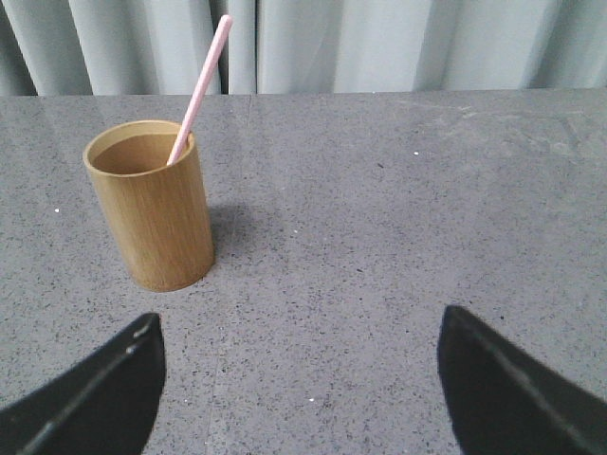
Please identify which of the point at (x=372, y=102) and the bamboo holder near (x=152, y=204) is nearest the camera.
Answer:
bamboo holder near (x=152, y=204)
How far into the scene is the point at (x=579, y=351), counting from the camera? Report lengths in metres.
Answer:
0.369
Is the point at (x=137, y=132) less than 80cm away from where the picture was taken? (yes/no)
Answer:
Yes
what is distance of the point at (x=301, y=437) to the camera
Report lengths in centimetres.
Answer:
31.9
